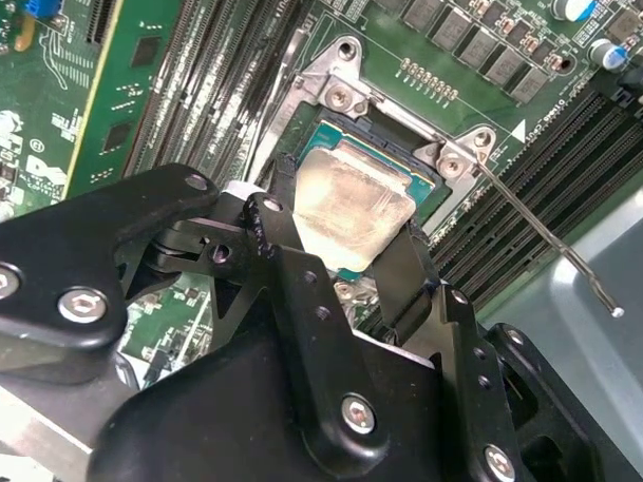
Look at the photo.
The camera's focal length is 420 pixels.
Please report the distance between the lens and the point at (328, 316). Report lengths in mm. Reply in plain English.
Looks like 79 mm.
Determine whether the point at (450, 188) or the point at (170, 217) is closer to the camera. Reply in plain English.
The point at (170, 217), by the look of it.
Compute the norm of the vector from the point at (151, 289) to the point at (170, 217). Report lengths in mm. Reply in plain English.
They're about 18 mm apart.
